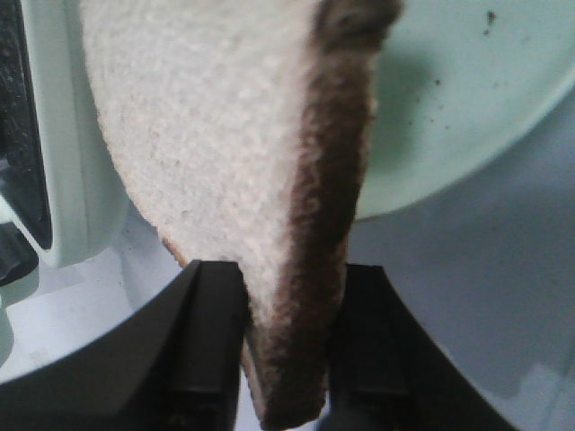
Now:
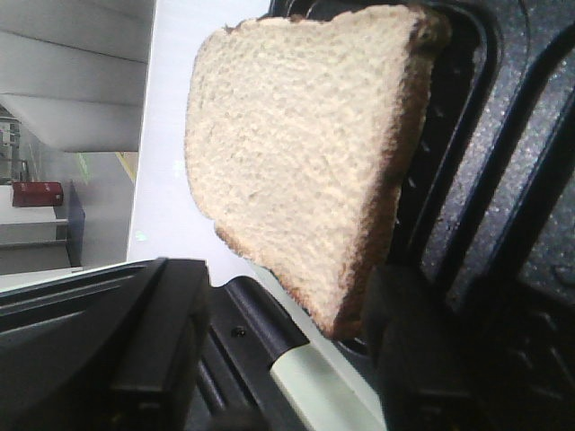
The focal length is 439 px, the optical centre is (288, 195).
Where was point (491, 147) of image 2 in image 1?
out of view
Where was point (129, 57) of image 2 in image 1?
out of view
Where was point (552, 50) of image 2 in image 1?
out of view
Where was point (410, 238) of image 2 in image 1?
out of view
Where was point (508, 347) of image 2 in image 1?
out of view
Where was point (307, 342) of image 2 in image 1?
out of view
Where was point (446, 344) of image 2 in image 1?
on the gripper
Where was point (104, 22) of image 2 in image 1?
out of view
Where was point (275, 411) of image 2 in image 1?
out of view
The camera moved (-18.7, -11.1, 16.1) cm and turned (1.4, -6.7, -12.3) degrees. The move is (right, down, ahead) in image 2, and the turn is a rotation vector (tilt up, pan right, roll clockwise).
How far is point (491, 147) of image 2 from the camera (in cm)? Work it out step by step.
In image 1: out of view, so can't triangulate
Estimated depth: about 11.7 cm
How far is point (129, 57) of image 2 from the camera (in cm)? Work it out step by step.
In image 1: out of view, so can't triangulate
Estimated depth: about 117.0 cm
